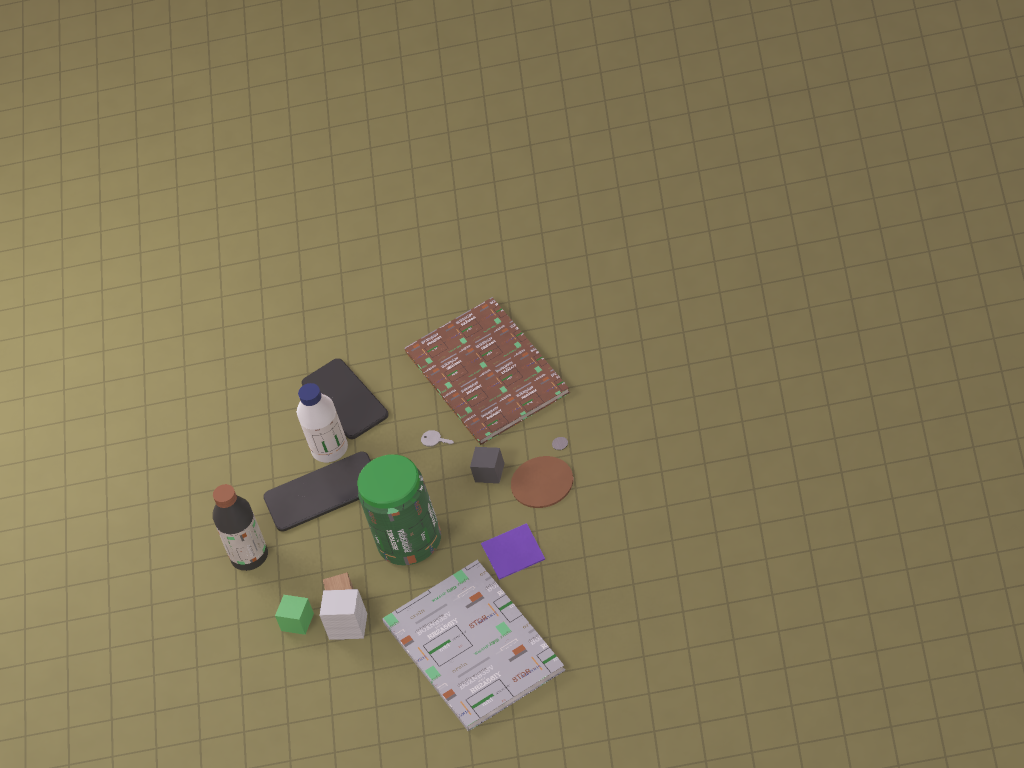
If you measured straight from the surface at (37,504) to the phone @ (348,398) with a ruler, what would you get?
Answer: 1.5 ft
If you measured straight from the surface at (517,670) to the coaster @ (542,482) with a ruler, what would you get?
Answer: 1.0 ft
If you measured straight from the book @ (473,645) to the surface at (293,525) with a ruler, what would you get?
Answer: 1.2 ft
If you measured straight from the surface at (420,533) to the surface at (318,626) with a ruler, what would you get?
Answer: 0.6 ft
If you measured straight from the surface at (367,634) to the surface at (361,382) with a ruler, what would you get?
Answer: 1.4 ft
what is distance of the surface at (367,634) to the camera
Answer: 15.8 ft
